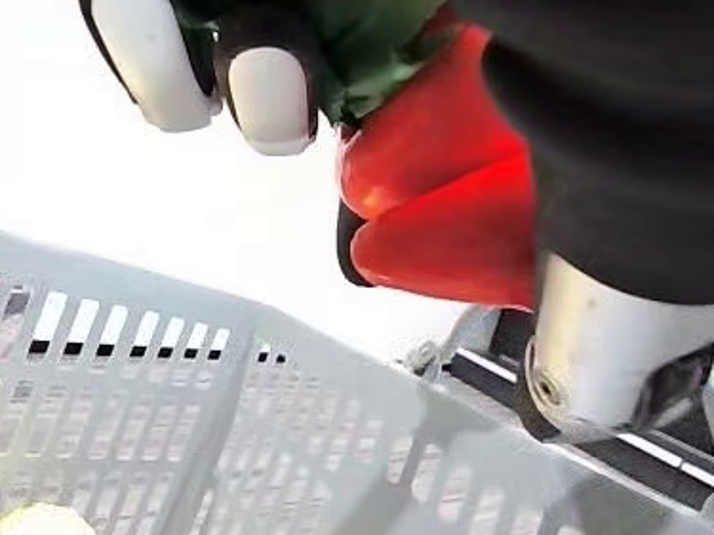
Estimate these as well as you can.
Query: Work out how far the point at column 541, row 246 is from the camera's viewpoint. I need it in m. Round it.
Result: 0.08
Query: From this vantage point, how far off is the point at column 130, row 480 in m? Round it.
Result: 0.28
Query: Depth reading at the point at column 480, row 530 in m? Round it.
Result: 0.20
